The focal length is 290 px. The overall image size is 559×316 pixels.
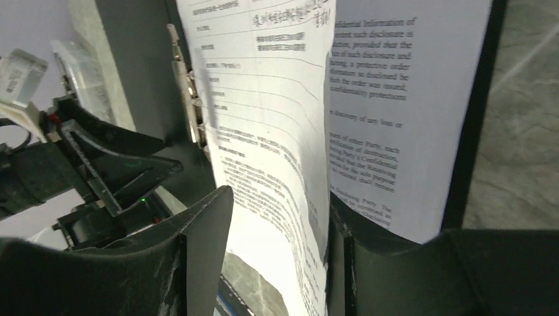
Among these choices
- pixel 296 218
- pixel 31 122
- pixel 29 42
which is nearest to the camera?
pixel 296 218

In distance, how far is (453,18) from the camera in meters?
0.102

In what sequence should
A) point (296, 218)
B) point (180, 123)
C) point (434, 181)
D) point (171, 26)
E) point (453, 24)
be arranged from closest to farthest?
point (453, 24) < point (434, 181) < point (296, 218) < point (171, 26) < point (180, 123)

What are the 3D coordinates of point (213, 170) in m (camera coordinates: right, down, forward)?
(-0.072, 0.014, 0.290)

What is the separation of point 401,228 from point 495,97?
7.8 cm

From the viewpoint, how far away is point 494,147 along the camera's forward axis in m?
0.108

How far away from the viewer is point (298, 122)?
17.9cm

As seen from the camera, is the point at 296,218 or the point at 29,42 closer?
the point at 296,218

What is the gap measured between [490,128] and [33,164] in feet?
1.162

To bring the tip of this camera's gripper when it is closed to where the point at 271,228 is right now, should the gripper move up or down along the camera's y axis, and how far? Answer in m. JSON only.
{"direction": "down", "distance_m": 0.044}

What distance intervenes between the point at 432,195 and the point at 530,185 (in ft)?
0.119

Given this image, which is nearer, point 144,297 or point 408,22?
point 144,297

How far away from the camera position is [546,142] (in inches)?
3.81

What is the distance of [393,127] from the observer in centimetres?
13.4

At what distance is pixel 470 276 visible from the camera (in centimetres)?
3.2

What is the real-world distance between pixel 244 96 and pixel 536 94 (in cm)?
16.7

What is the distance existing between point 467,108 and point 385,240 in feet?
0.226

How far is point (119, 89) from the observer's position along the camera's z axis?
47.7cm

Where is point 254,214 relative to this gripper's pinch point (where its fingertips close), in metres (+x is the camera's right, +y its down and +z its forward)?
(-0.022, 0.035, 0.114)

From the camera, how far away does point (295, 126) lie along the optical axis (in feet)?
0.600

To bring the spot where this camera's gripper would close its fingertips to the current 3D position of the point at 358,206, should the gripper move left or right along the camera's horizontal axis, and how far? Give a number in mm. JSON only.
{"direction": "right", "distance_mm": 49}

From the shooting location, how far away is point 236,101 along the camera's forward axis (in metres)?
0.223

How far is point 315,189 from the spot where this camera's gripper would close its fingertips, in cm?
2.3

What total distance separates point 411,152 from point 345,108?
4.0 centimetres

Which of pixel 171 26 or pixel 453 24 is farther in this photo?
pixel 171 26

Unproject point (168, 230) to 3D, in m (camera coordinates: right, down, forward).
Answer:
(-0.036, 0.023, 0.088)

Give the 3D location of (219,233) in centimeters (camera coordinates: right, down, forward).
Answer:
(-2.8, 3.3, 12.4)
